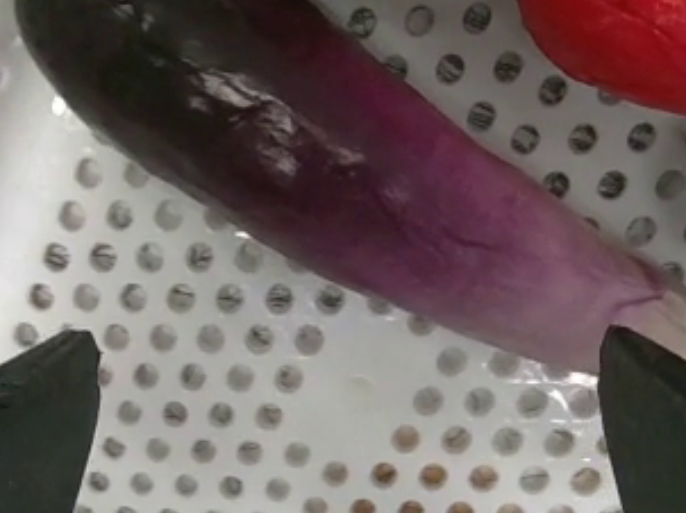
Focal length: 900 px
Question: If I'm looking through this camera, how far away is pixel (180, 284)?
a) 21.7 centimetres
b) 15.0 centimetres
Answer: a

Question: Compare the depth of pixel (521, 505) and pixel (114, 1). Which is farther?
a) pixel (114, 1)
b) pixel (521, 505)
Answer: b

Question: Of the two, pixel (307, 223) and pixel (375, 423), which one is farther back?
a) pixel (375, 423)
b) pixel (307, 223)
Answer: a

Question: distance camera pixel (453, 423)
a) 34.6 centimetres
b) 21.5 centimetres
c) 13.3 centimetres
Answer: b

